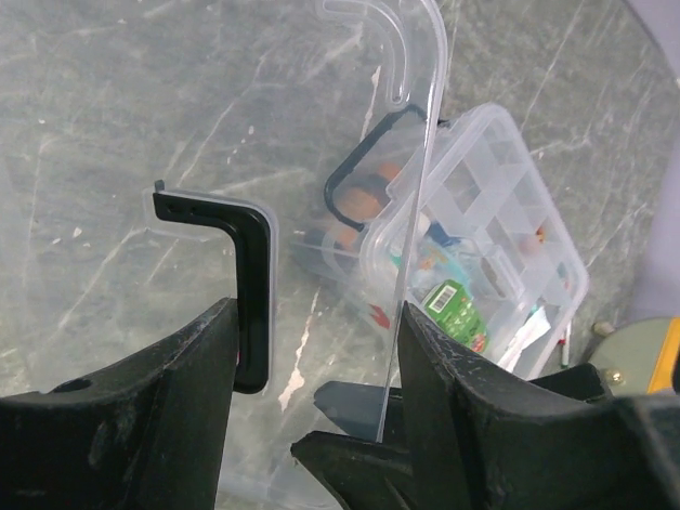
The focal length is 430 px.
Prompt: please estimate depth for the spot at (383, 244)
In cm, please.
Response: Approx. 25.9 cm

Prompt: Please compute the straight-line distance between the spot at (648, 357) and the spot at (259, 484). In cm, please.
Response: Approx. 52.7 cm

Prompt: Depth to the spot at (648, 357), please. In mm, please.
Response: Approx. 564 mm

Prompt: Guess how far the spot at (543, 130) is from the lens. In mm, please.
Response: Approx. 529 mm

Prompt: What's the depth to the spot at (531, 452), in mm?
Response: Approx. 53 mm

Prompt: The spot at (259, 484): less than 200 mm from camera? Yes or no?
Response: No

